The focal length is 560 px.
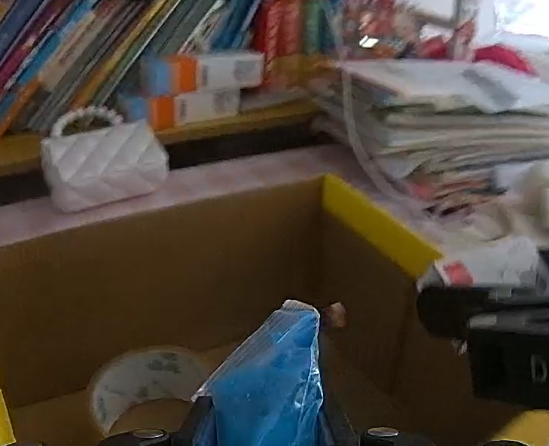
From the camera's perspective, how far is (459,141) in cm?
60.8

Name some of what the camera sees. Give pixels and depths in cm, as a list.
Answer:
- blue plastic packet (269, 416): 11.5 cm
- tape roll (148, 385): 33.4 cm
- yellow cardboard box (374, 224): 34.1 cm

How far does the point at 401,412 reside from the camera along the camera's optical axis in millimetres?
348

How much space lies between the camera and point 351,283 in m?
0.375

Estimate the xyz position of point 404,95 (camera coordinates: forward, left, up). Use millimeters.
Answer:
(569, -136, 135)

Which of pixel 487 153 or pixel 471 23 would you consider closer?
pixel 487 153

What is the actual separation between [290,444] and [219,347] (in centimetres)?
28.6

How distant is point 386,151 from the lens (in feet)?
1.951

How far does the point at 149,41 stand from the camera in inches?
26.46

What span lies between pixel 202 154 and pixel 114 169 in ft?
0.566

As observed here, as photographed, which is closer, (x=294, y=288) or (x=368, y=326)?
(x=368, y=326)

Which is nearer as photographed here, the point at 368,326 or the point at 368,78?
the point at 368,326

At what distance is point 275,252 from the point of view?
0.381 metres

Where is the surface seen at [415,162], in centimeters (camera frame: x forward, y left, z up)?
(61.5, -15.7, 6.9)

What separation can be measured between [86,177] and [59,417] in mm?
280

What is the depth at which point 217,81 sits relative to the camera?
2.268ft

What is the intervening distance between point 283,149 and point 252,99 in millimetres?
82

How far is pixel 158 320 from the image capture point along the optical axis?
354mm
